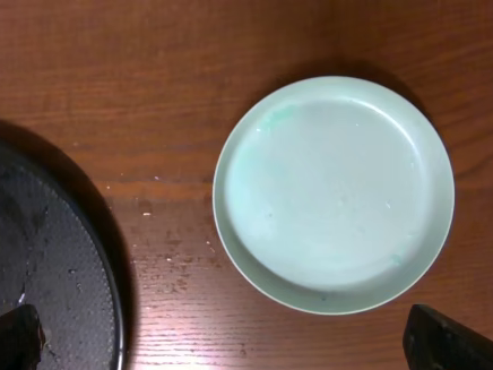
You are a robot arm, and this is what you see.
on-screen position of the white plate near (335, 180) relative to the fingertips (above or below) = above
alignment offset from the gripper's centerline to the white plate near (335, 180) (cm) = right: 10.0 / down: 4.3
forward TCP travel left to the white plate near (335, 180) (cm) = 22.4
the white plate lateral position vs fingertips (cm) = right: 10.0
